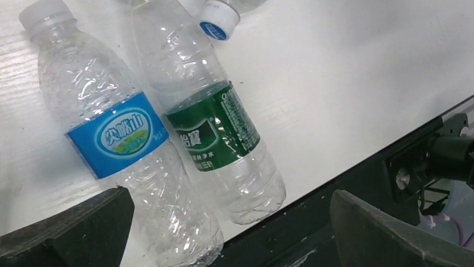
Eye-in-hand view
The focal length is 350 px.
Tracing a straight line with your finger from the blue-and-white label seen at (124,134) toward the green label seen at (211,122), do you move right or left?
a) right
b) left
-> a
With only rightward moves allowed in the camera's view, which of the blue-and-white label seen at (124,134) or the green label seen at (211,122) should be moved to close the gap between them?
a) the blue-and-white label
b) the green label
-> a
